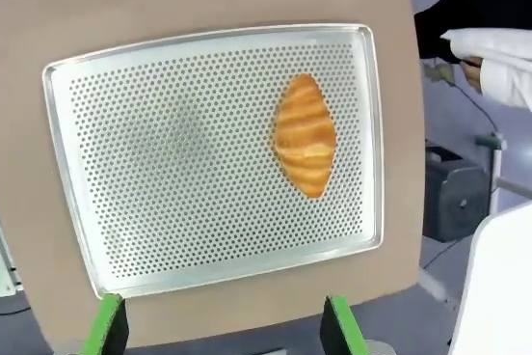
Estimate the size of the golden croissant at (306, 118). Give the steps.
True span ≈ 13.4 cm
Endpoints: (299, 189), (311, 76)
Apparent span = √((311 - 299)² + (189 - 76)²) = 114 px
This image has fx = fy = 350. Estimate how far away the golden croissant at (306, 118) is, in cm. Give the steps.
Distance = focal length × true span / apparent span = 350 × 13.4 / 114 = 41.1 cm
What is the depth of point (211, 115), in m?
0.401
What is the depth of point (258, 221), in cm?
44.6
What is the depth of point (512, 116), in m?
1.459
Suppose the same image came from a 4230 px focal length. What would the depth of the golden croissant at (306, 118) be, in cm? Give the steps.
Distance = focal length × true span / apparent span = 4230 × 13.4 / 114 = 497.2 cm
